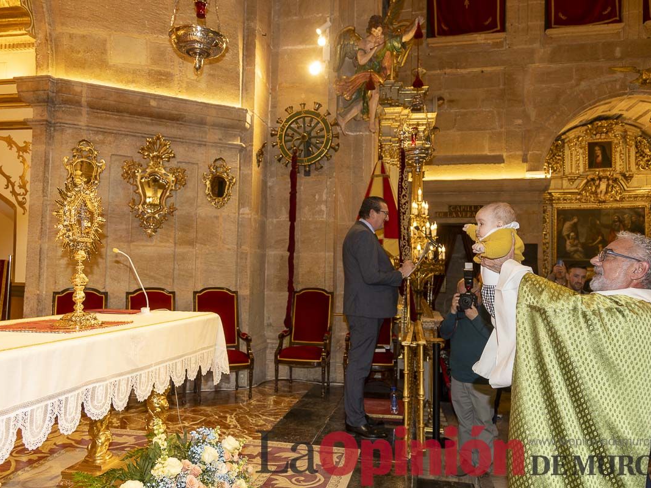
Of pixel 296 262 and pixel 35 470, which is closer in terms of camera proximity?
pixel 35 470

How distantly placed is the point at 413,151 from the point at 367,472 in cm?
386

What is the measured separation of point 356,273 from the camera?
490 cm

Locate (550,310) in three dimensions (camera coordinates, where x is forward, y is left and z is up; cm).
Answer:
(208, -86, -26)

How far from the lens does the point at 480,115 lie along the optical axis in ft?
47.1

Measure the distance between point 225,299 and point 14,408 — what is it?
13.9 ft

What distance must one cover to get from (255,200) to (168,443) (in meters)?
5.25

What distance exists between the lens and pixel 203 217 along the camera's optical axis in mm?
6884

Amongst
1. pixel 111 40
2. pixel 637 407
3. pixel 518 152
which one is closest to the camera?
pixel 637 407

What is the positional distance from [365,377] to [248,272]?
264 cm

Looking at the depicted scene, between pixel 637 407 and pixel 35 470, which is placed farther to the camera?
pixel 35 470

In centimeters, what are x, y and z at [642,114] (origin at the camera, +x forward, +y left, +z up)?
(1516, -882, 359)

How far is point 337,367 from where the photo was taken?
721cm

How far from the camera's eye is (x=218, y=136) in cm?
687

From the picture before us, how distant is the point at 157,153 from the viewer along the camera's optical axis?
21.6 feet

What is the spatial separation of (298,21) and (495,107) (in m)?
8.15

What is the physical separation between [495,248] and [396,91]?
543 centimetres

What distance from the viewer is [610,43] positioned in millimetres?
13608

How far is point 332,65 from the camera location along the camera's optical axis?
7.49 meters

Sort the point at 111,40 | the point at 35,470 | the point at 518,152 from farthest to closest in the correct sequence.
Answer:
the point at 518,152, the point at 111,40, the point at 35,470

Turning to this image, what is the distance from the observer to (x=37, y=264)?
245 inches

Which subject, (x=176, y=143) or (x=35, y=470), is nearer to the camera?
(x=35, y=470)

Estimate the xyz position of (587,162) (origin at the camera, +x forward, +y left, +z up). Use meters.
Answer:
(15.83, -7.61, 2.37)
